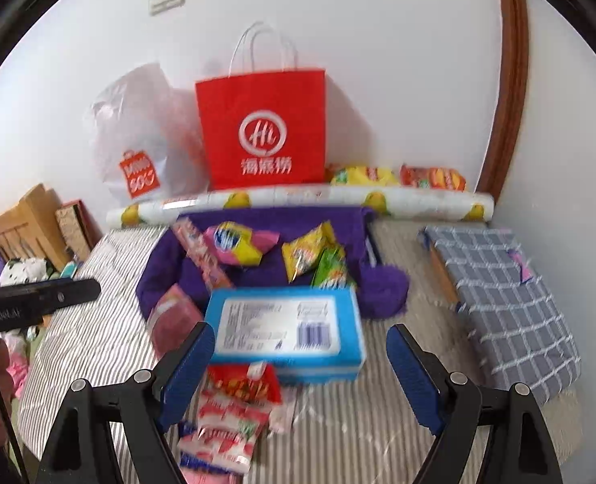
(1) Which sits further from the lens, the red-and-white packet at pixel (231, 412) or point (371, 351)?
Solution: Point (371, 351)
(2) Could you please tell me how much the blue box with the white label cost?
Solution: I'm sorry, but I can't tell the price of the blue box from this photo.
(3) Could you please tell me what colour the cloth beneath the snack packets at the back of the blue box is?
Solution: The cloth is purple.
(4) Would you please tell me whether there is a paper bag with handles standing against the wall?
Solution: Yes, there is a paper bag with handles standing against the wall.
